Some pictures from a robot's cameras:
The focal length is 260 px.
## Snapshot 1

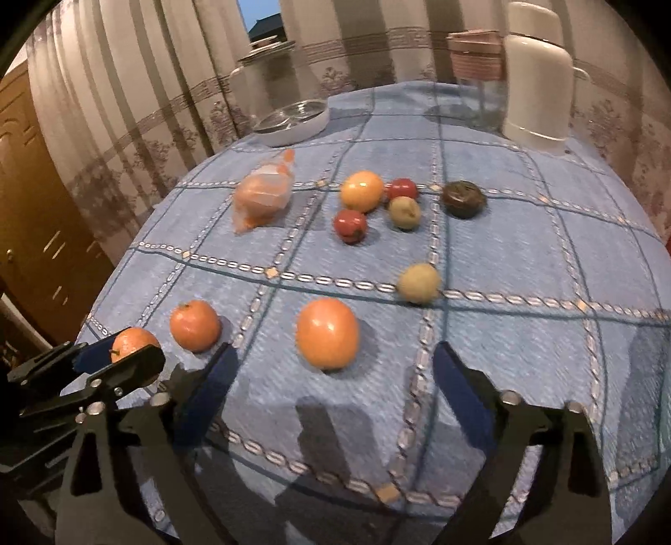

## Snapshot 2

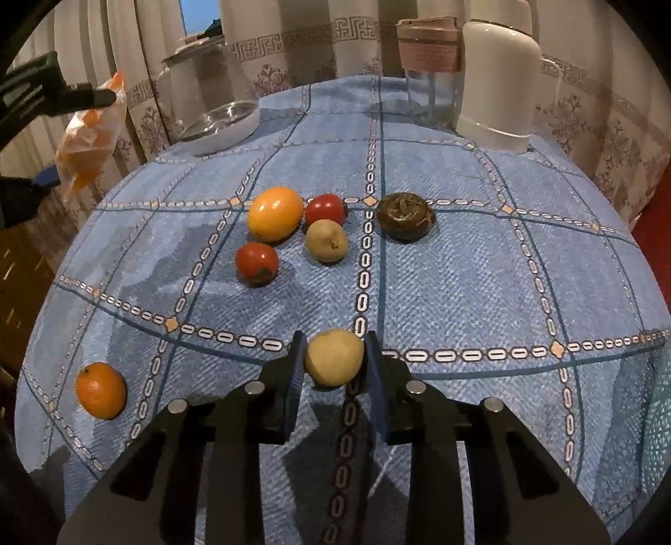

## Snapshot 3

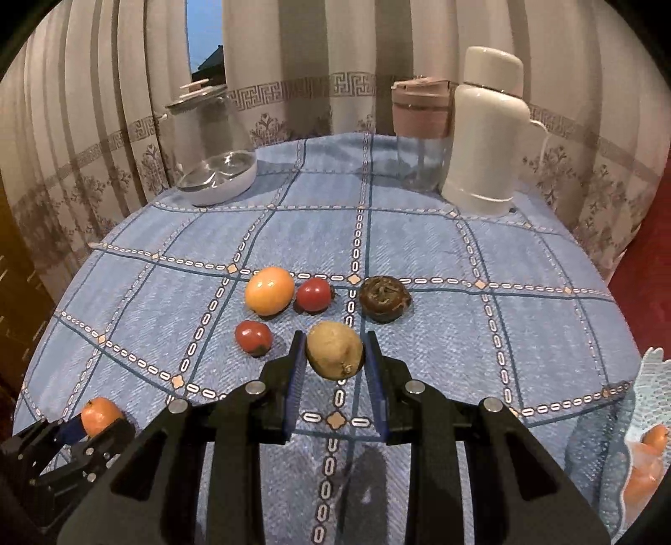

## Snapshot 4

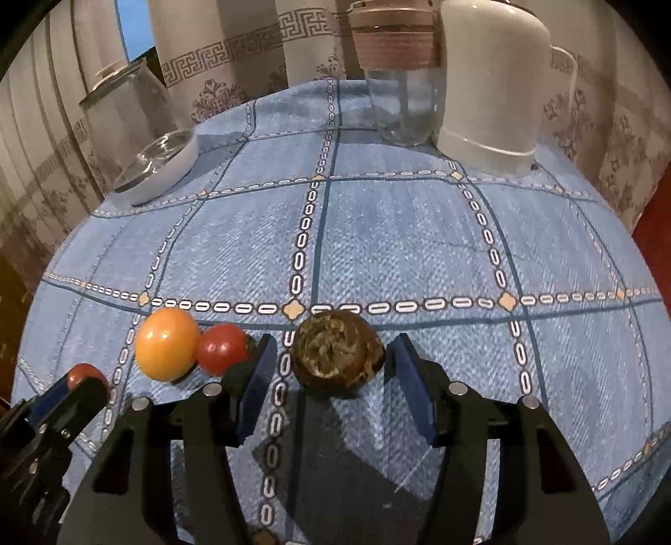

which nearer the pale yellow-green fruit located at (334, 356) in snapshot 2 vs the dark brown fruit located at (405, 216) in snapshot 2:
The pale yellow-green fruit
